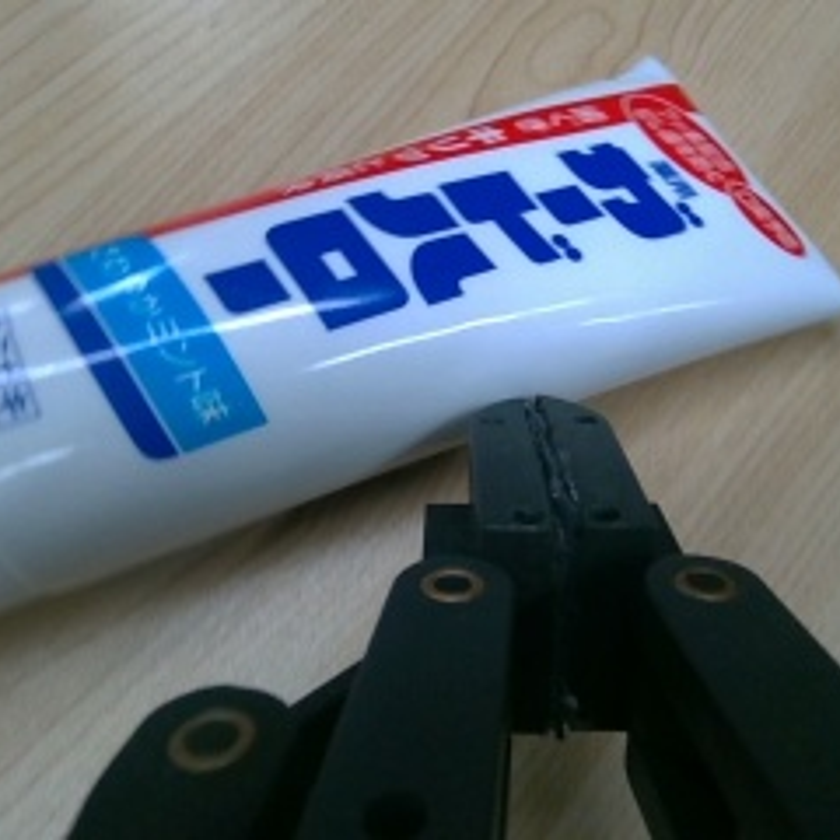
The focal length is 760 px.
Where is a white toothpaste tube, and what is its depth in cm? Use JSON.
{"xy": [148, 390], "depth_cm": 9.2}
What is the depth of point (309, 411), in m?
0.099
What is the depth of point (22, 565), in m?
0.093
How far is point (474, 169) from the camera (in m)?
0.117
